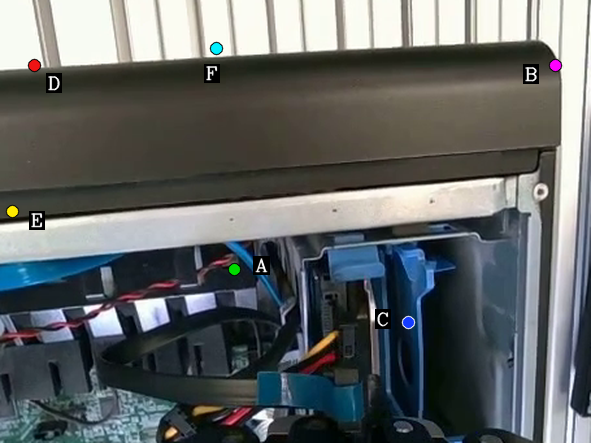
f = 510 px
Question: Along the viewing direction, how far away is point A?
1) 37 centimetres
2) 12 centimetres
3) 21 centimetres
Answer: 3

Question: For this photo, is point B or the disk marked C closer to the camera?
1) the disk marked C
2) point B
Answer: 2

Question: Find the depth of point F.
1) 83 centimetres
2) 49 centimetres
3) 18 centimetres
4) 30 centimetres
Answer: 4

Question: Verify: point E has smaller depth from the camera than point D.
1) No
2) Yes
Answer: 2

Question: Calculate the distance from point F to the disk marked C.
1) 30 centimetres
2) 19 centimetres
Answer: 2

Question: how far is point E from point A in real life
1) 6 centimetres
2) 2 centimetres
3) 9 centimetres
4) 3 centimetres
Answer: 3

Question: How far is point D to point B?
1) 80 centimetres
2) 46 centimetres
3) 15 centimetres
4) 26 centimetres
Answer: 4

